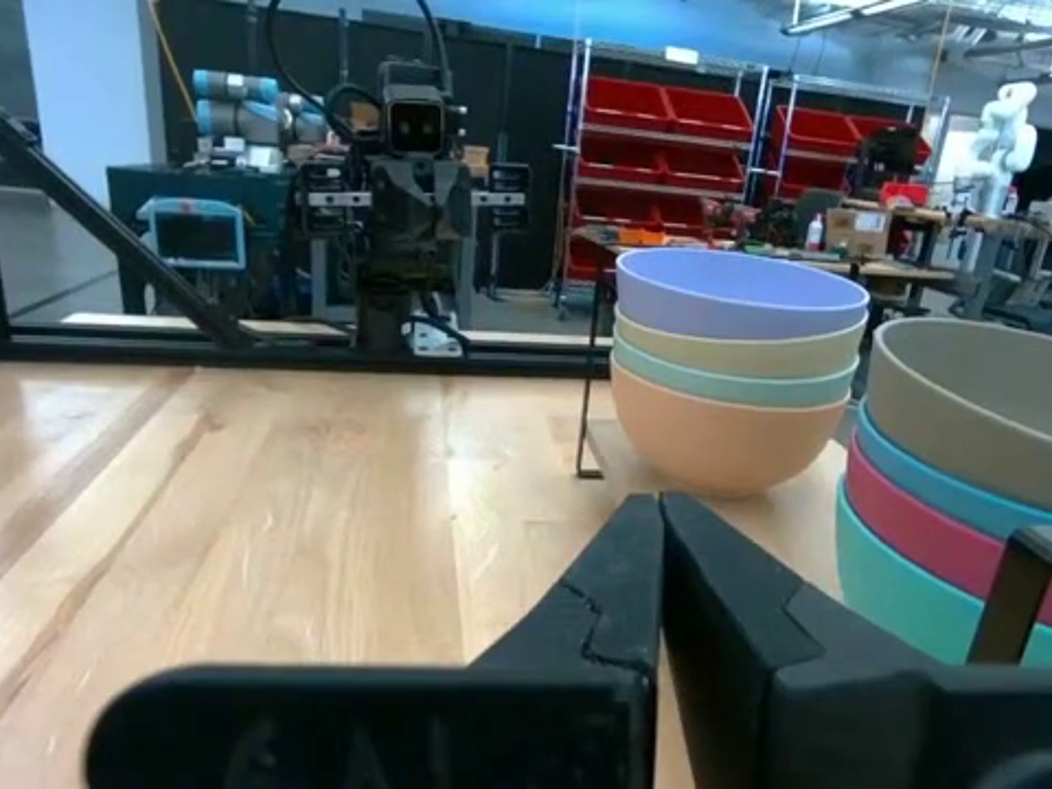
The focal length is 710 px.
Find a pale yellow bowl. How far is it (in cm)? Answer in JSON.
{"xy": [803, 358], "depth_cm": 36.7}
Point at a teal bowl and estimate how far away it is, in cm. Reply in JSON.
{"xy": [768, 393], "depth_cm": 36.9}
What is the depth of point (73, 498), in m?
0.45
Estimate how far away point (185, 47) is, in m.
3.65
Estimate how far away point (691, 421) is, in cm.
38.7
